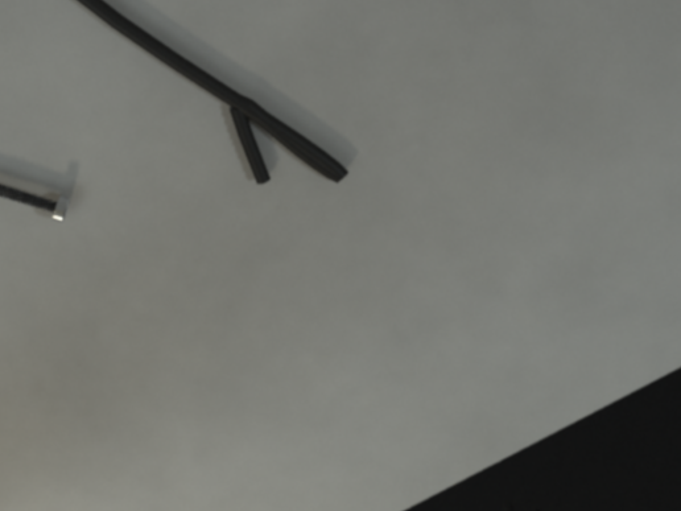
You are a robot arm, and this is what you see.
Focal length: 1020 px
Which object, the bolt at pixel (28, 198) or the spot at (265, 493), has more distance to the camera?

spot at (265, 493)

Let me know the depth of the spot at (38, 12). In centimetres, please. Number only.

39.0

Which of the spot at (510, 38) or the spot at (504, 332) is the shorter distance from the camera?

spot at (510, 38)

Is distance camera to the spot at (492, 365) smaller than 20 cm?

no

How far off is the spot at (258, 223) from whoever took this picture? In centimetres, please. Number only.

44.0

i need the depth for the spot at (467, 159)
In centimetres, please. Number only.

43.0

